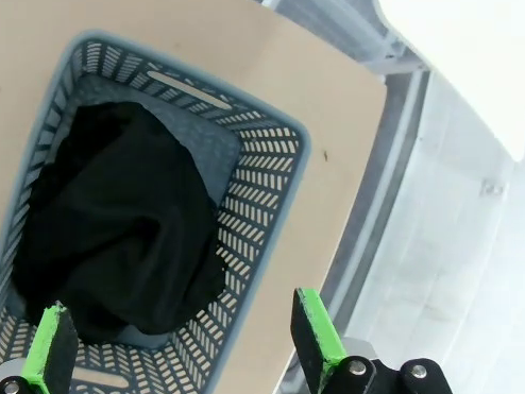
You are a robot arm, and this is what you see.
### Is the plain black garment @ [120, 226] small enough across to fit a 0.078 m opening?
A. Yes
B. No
B. No

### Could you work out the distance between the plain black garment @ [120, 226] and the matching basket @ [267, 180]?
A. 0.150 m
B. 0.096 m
A. 0.150 m

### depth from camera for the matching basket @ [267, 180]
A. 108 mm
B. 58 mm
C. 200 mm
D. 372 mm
D. 372 mm

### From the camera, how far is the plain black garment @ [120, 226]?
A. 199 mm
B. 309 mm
B. 309 mm

